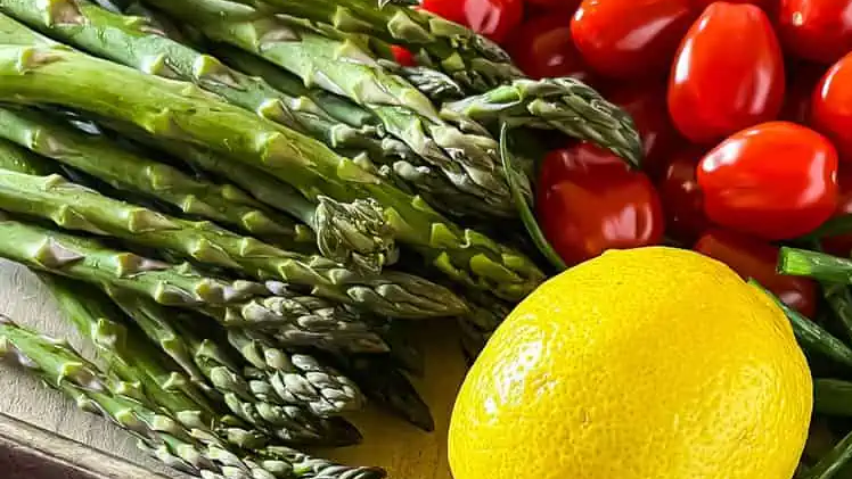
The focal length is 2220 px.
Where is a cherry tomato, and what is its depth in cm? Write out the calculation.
Location: (770, 181)
Endpoints: (702, 187), (835, 175)
Size in pixels = √((835 - 702)² + (187 - 175)²) = 134 px
Actual size ≈ 3.0 cm
Distance from the camera = focal length × actual size / size in pixels = 2220 × 3.0 / 134 = 49.7 cm
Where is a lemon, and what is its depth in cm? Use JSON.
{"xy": [629, 420], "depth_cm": 44.0}
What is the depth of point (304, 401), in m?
0.49
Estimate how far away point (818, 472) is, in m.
0.48
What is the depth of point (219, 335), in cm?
51.2
